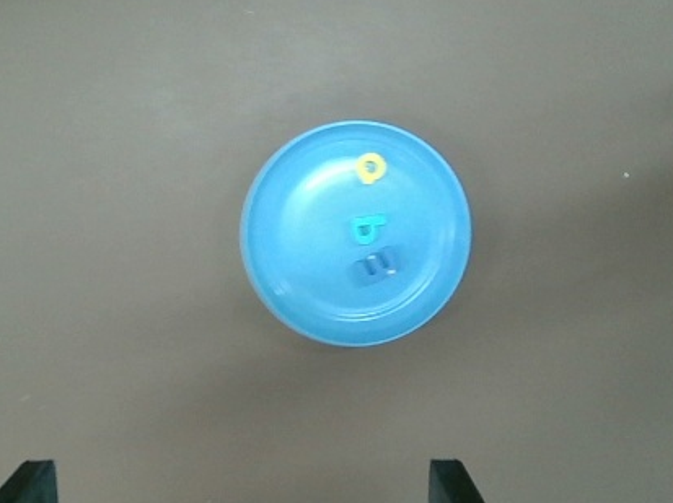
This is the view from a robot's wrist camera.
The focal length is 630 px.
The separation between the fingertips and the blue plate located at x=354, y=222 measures 40.8 centimeters.
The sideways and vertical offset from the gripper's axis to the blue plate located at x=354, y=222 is 7.1 centimeters to the right and 4.0 centimeters up.
